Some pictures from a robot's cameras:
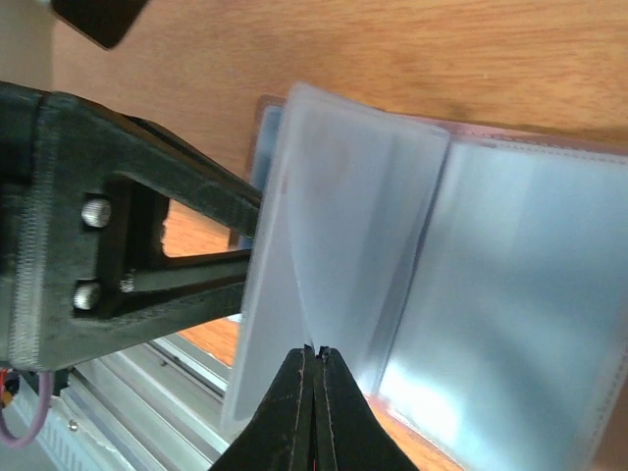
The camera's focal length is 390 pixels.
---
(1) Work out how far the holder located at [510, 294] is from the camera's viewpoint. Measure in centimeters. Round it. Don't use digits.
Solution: Twelve centimetres
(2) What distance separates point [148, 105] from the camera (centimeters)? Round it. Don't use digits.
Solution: Twenty-two centimetres
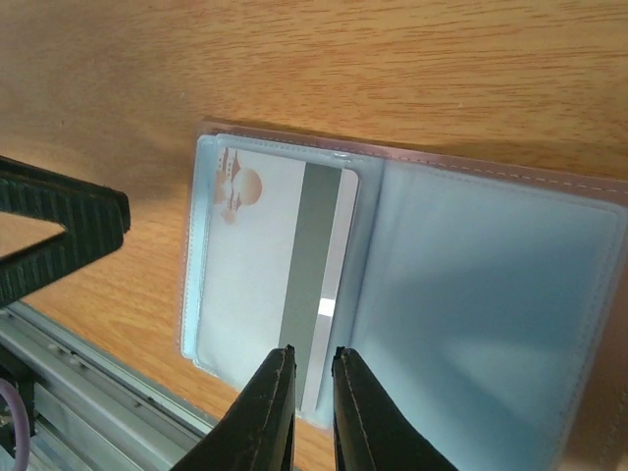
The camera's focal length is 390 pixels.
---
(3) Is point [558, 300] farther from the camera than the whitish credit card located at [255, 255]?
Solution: No
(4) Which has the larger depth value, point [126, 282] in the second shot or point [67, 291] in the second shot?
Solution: Point [67, 291] in the second shot
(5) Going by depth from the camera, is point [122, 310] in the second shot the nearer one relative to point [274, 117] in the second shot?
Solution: No
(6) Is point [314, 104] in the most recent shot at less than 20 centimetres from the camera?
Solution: Yes
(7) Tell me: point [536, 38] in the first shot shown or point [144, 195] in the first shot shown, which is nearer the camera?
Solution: Point [536, 38] in the first shot shown
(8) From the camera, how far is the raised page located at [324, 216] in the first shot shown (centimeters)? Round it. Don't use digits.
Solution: Nine centimetres
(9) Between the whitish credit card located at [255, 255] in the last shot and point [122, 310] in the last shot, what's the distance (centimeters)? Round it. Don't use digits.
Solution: Eleven centimetres
